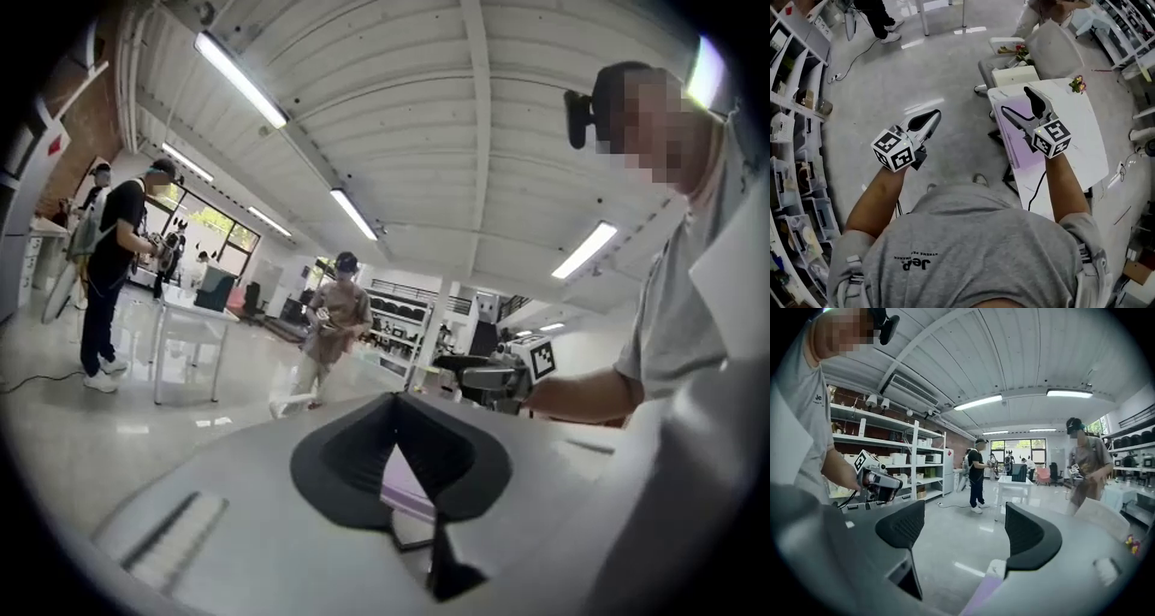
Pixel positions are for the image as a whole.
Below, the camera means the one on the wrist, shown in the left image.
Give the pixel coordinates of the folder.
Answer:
(403,490)

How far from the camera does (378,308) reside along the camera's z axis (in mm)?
3840

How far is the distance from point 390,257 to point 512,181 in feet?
10.500

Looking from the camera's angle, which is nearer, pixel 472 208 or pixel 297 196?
pixel 472 208

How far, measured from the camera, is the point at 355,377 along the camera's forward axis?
1057 mm

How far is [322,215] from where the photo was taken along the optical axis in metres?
3.488

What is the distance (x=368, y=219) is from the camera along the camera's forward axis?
3198 mm

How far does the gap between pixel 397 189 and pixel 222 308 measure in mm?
2450

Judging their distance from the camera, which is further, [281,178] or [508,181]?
[281,178]

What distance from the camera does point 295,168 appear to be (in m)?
2.209

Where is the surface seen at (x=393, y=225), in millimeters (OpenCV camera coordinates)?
(76, -1454, 3114)

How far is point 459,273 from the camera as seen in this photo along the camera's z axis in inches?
153.40

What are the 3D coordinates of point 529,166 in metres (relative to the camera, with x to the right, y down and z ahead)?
(1.331, -1.335, 1.210)

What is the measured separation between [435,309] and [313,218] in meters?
3.436

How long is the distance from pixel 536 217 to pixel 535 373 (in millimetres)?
2497

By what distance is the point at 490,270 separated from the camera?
3.513 meters

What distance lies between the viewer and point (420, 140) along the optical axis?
4.632ft
